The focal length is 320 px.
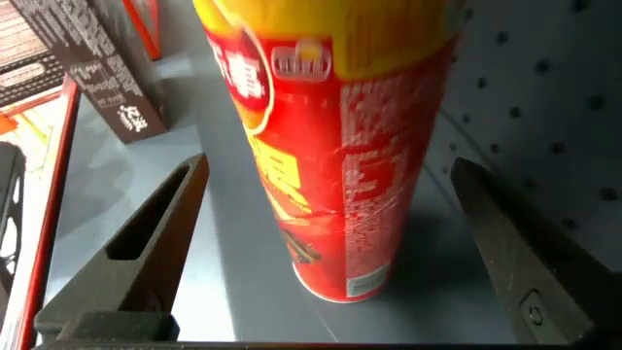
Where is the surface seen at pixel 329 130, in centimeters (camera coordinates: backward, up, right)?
(-7.9, 1.1, 0.4)

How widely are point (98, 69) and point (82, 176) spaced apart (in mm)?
108

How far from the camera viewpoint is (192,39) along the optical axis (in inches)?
16.57

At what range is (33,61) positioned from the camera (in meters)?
0.540

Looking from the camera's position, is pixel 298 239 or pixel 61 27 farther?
pixel 61 27

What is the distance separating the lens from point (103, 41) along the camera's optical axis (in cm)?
23.8

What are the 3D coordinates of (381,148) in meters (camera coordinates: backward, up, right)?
(-0.085, 0.007, 0.018)

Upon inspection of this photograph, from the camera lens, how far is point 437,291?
205 millimetres

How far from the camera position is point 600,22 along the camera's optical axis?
4.59 inches

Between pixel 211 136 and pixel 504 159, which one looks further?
pixel 211 136

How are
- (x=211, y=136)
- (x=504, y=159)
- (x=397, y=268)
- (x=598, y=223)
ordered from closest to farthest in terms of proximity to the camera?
1. (x=598, y=223)
2. (x=504, y=159)
3. (x=397, y=268)
4. (x=211, y=136)

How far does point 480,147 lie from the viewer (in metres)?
0.187

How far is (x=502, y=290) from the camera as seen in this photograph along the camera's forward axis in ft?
0.301

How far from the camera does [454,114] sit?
202 mm

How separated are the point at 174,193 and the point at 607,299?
0.112m

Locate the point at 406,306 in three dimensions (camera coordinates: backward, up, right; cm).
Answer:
(-20.3, -8.3, 6.0)

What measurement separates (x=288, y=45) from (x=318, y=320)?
0.606ft

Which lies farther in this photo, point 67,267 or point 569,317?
point 67,267

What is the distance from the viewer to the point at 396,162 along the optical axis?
9.3 centimetres

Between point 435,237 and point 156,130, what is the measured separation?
0.272 meters

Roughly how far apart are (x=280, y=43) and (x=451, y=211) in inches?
8.13

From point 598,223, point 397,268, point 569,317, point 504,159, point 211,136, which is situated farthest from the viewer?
point 211,136

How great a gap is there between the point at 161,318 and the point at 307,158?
5.0 centimetres
